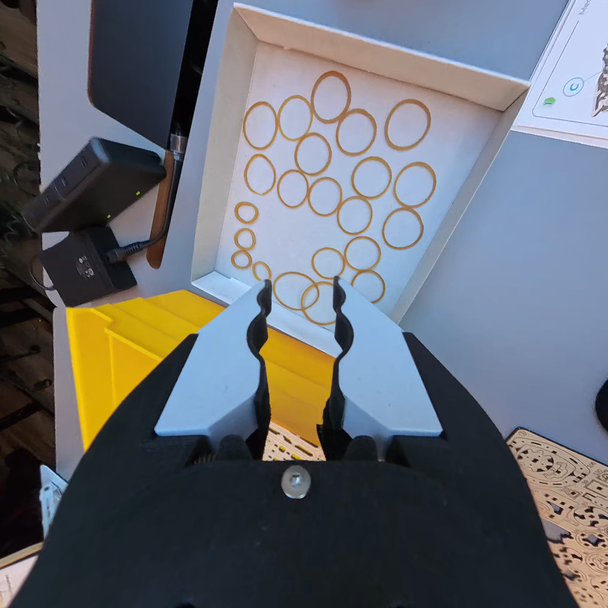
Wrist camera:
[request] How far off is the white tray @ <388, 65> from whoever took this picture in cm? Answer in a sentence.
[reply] Looking through the camera, the white tray @ <388, 65> is about 14.8 cm away.
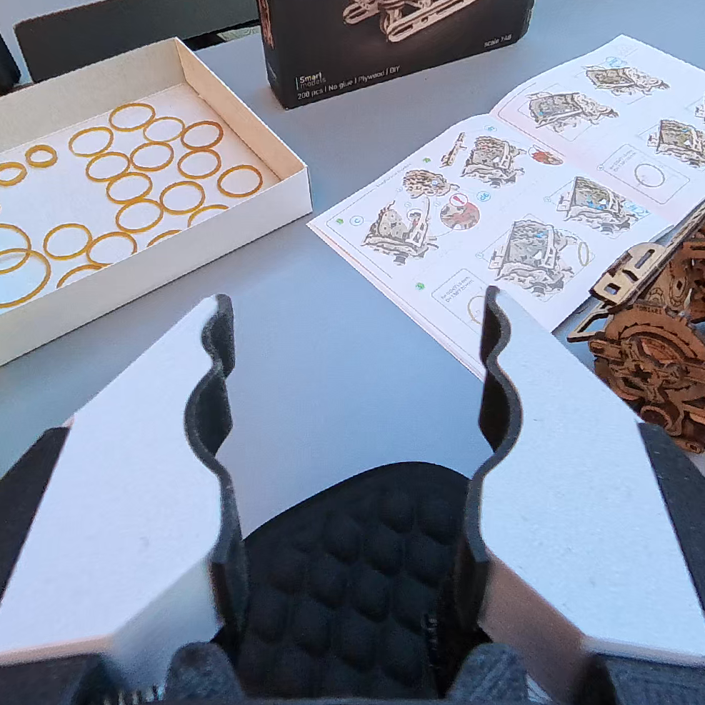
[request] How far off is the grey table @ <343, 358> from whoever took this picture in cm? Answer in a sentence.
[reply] Looking through the camera, the grey table @ <343, 358> is about 28.1 cm away.
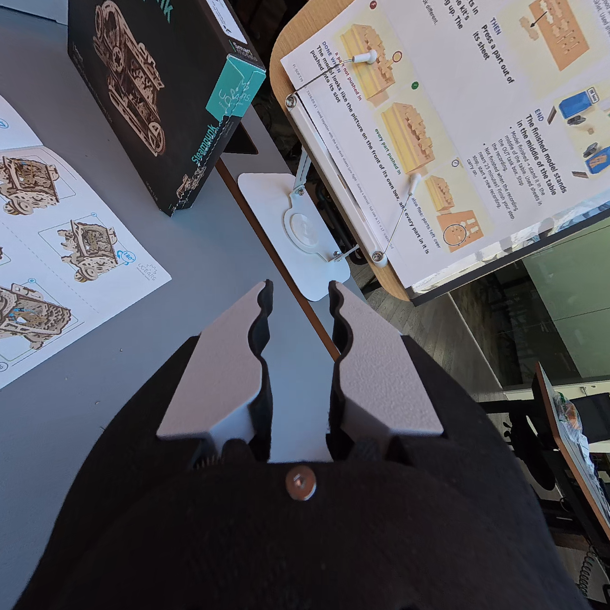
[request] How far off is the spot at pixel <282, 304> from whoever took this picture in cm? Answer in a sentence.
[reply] Looking through the camera, the spot at pixel <282, 304> is about 35.7 cm away.
